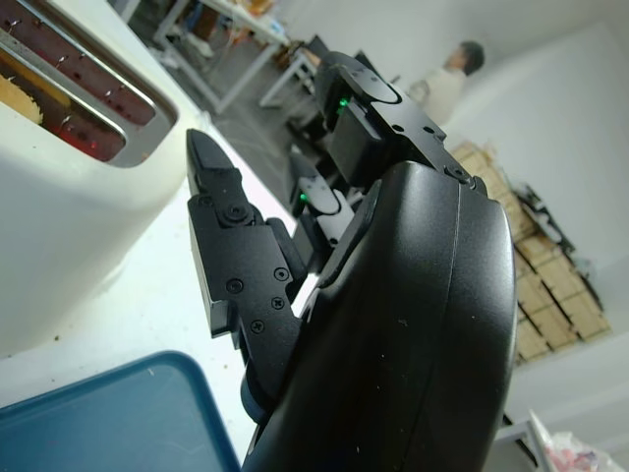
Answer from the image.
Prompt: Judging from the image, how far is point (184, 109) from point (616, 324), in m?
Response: approx. 3.996 meters

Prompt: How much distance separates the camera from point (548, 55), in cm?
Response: approx. 246.1 centimeters

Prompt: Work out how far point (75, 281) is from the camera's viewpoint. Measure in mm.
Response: approx. 147 millimeters

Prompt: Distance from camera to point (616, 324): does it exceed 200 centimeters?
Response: yes

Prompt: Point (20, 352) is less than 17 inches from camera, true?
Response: yes

